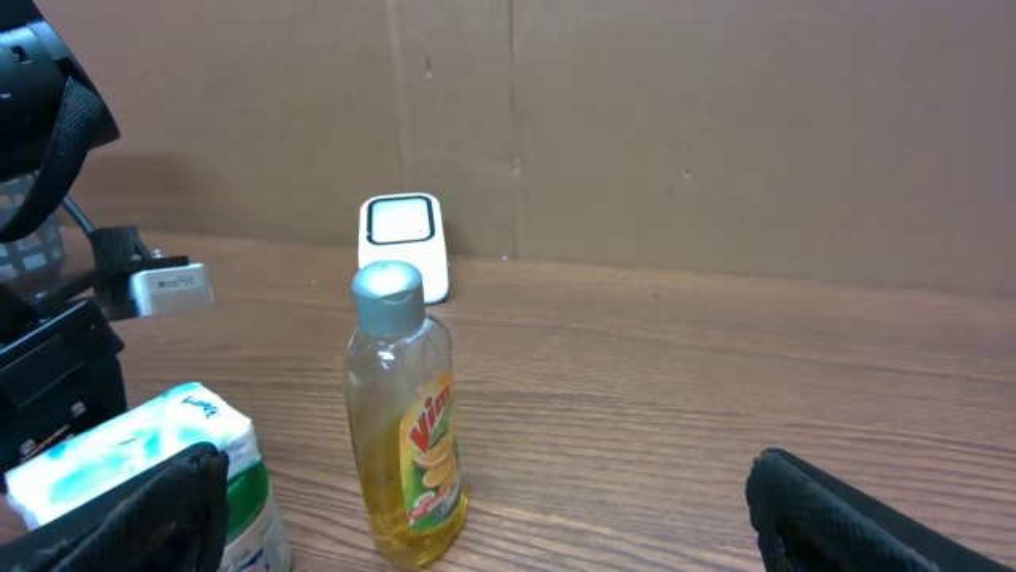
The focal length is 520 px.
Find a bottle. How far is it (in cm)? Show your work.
Location: (400, 391)
Opposite edges: (350, 419), (454, 408)
Apparent size = sqrt((454 - 350)**2 + (419 - 408)**2) = 105 px
Actual size ~ 5.0 cm
Depth = focal length * actual size / apparent size = 520 * 5.0 / 105 = 24.8 cm
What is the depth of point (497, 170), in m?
0.617
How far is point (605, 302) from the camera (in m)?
0.542
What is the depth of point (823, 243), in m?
0.555
